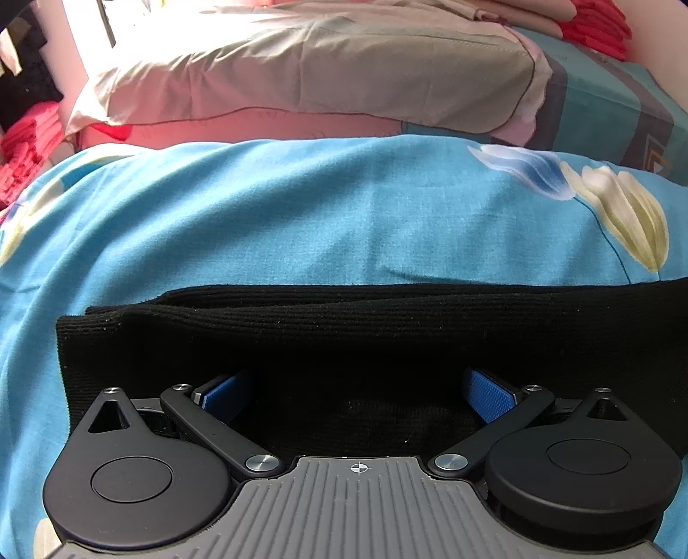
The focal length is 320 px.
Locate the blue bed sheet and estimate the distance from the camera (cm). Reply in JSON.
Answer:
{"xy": [300, 206], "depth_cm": 19.1}

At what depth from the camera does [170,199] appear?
19.3cm

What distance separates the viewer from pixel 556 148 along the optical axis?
576 mm

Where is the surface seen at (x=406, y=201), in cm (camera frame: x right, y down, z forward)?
(3.1, -5.5, 19.3)

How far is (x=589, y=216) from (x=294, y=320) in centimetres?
21.2

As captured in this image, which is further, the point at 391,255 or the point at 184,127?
the point at 184,127

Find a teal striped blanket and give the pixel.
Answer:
[610, 102]

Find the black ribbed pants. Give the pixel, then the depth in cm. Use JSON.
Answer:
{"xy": [344, 326], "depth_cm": 11.8}

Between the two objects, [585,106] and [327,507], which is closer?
[327,507]

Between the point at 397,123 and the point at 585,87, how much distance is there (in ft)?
1.455

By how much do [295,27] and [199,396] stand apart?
716mm

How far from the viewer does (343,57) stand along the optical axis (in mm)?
473

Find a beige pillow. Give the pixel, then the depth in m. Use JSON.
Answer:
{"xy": [300, 72], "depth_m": 0.492}

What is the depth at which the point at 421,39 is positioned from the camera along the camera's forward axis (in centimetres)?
46.5

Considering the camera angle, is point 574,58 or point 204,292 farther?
point 574,58

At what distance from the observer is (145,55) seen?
47.7cm

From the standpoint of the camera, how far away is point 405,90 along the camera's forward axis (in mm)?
516

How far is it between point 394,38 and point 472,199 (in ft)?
1.660

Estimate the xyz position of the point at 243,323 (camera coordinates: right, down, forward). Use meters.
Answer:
(-0.043, 0.013, 0.117)

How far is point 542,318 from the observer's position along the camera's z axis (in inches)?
4.75

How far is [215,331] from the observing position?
0.380 feet
